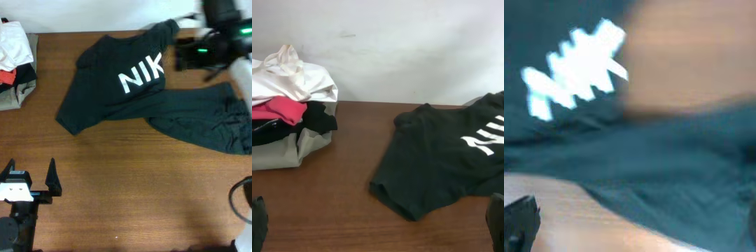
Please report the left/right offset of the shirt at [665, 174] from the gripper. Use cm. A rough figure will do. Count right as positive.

3

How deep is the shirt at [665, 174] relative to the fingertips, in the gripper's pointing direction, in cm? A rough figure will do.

21

